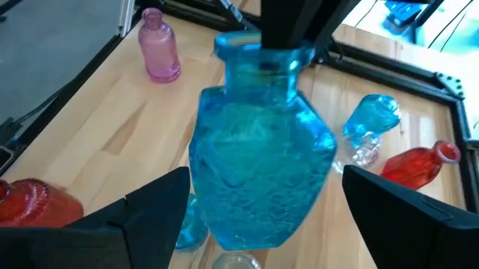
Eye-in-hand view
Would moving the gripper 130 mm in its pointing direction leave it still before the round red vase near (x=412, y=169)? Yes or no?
Yes
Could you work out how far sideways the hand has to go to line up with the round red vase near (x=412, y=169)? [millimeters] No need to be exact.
Right: 255 mm
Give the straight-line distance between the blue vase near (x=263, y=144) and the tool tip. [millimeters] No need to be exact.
Around 23 mm
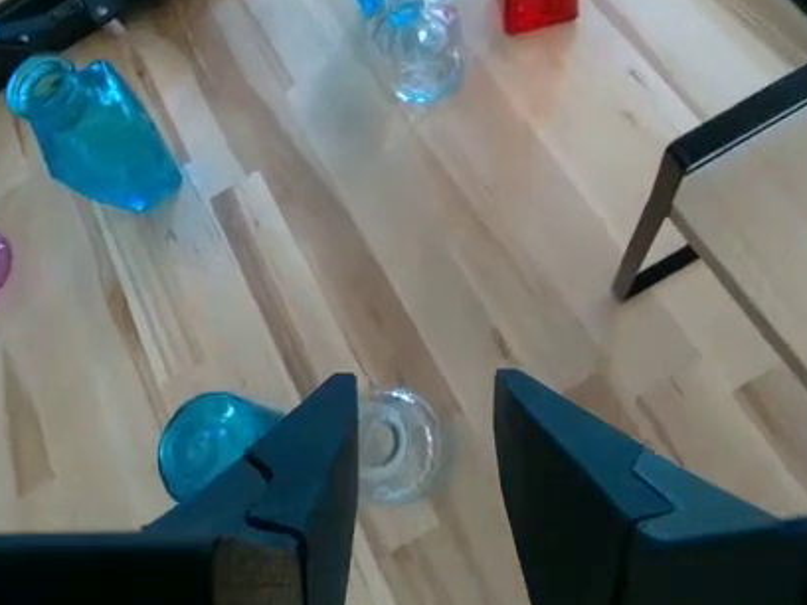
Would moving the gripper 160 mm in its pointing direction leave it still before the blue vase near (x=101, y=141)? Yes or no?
Yes
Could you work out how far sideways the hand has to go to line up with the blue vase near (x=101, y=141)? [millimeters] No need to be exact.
Left: 183 mm
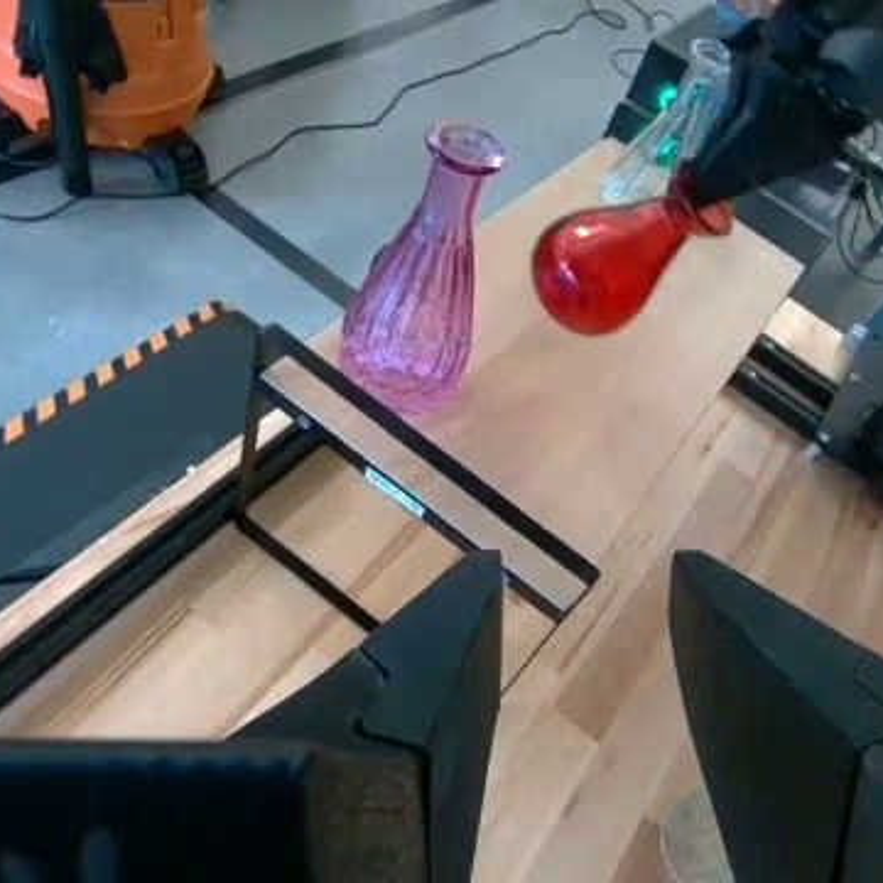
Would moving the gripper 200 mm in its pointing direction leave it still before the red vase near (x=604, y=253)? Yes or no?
Yes
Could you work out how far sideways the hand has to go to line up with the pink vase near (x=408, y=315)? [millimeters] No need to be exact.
Left: 69 mm
